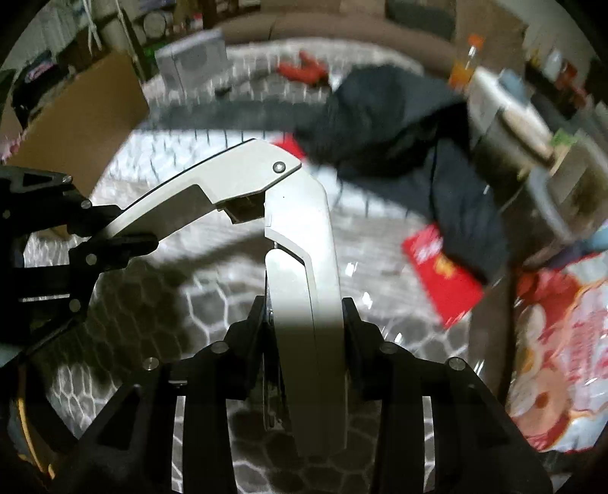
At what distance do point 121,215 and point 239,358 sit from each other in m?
0.11

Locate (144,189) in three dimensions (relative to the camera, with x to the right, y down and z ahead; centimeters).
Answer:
(-18.7, -6.5, 22.7)

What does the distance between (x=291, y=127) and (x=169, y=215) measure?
7.75 inches

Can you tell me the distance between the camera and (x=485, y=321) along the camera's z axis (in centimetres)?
15.2

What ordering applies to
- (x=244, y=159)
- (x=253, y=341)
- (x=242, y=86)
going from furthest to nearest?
1. (x=242, y=86)
2. (x=244, y=159)
3. (x=253, y=341)

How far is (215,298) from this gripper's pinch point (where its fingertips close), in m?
0.08

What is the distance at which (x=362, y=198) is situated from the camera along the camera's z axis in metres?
0.21

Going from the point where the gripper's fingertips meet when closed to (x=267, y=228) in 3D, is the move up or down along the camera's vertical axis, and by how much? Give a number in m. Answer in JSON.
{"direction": "up", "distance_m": 0.044}

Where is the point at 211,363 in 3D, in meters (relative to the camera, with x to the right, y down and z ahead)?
(-0.031, 0.040, 0.068)

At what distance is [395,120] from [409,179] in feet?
0.21

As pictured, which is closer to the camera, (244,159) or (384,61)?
(244,159)

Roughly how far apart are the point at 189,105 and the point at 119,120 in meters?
0.13

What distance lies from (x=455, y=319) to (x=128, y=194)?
0.37 metres

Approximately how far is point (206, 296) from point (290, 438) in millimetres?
126

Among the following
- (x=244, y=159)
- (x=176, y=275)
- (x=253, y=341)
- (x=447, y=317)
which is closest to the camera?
(x=253, y=341)

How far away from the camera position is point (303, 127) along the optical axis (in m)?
0.23

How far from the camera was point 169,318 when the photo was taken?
0.16 metres

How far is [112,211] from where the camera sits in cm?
11.3

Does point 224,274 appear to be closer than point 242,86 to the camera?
Yes

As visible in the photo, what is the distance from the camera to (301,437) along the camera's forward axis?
0.286 feet

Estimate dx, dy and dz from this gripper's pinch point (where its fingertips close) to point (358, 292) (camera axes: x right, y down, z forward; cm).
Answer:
(4.1, -0.1, 4.1)

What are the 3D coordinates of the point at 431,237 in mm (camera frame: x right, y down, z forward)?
(112, -6, 182)

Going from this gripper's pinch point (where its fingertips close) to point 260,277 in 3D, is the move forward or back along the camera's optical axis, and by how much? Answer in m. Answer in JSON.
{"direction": "forward", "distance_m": 0.048}

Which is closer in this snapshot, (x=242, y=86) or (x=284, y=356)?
(x=284, y=356)

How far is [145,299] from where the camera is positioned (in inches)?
6.65

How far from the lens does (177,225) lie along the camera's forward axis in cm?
13.6

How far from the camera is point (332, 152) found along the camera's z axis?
19.7cm
